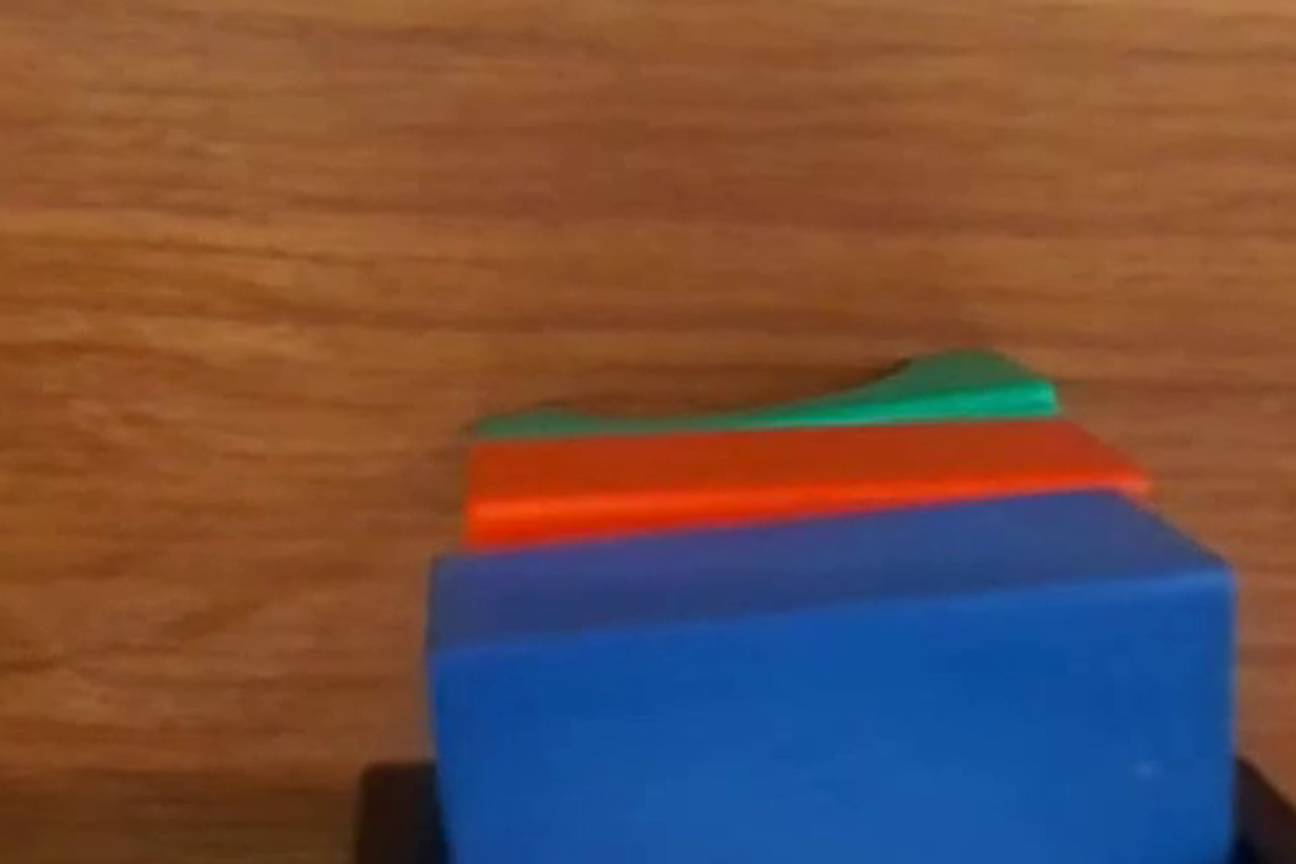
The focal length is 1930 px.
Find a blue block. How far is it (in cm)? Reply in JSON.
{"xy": [844, 736], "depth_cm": 14.9}
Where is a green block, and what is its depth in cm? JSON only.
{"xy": [960, 385], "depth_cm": 21.4}
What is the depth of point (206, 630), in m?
0.246
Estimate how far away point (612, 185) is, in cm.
23.0
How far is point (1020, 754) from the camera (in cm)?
14.9
